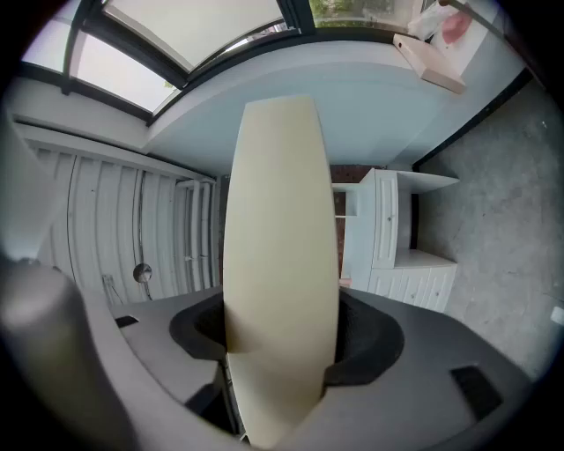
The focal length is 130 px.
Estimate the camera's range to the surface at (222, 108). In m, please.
I'd estimate 0.66 m.
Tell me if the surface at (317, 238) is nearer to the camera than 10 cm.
yes
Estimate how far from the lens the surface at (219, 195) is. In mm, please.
The camera is 1955 mm from the surface at (219, 195).
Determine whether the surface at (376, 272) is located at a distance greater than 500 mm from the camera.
yes
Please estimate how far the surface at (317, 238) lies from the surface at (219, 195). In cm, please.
Estimated: 219 cm.
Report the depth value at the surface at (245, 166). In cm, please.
Around 8 cm.
